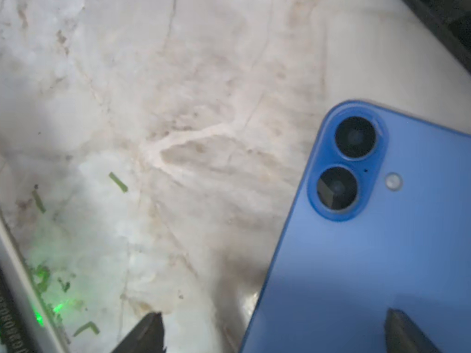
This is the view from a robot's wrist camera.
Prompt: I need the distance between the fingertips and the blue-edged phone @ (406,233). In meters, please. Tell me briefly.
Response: The blue-edged phone is 0.050 m away.

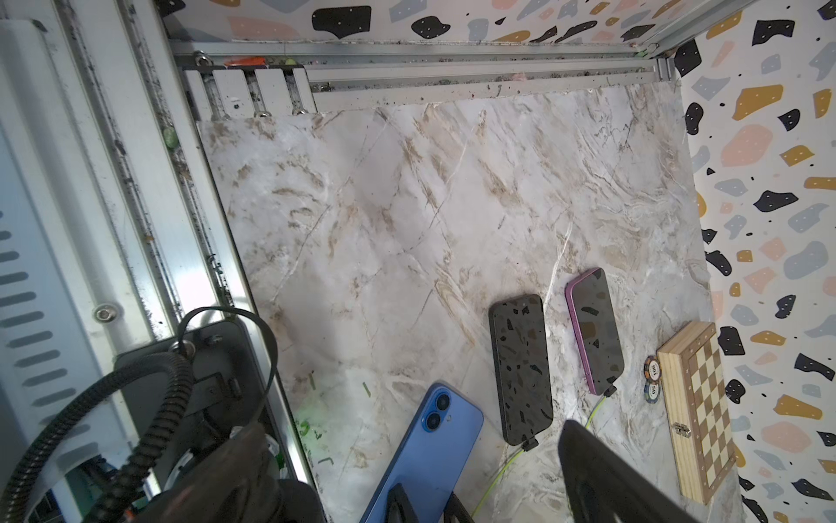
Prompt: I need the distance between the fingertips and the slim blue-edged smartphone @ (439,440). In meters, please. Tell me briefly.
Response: The slim blue-edged smartphone @ (439,440) is 0.200 m away.

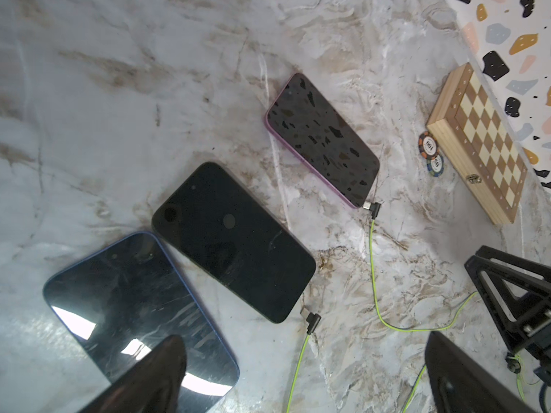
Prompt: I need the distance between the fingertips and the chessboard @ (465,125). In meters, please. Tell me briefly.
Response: The chessboard is 0.398 m away.

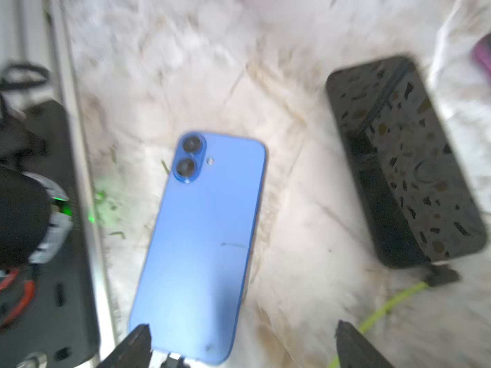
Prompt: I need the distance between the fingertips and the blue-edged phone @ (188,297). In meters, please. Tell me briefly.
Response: The blue-edged phone is 0.072 m away.

